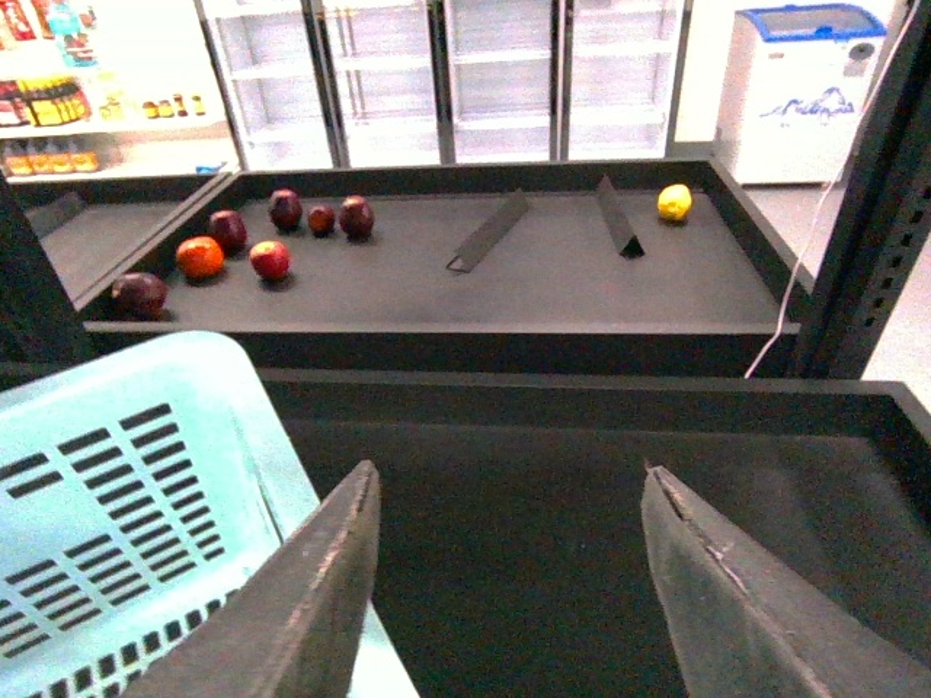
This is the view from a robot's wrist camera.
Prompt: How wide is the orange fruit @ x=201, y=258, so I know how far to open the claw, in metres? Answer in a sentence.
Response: The real-world width of the orange fruit @ x=201, y=258 is close to 0.089 m.

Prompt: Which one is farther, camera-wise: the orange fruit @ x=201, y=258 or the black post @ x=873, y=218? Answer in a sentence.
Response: Of the orange fruit @ x=201, y=258 and the black post @ x=873, y=218, the more remote from the camera is the orange fruit.

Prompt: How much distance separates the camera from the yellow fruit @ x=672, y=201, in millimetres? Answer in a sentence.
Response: The yellow fruit @ x=672, y=201 appears at a camera distance of 1189 mm.

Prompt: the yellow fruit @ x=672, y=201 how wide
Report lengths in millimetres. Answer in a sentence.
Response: The width of the yellow fruit @ x=672, y=201 is 72 mm.

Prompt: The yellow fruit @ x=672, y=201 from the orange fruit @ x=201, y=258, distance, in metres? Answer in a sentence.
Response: The estimated distance from the orange fruit @ x=201, y=258 to the yellow fruit @ x=672, y=201 is 0.948 m.

